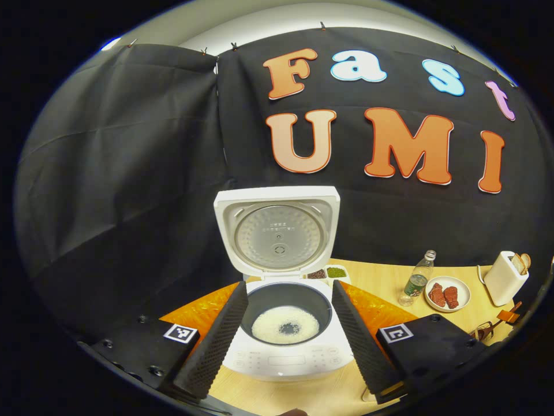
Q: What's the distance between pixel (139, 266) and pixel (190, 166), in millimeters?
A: 552
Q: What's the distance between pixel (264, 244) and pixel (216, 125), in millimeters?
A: 847
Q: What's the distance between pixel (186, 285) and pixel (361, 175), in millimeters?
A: 973
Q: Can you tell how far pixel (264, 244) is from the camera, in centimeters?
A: 39.0
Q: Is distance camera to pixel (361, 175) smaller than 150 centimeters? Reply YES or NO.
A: YES
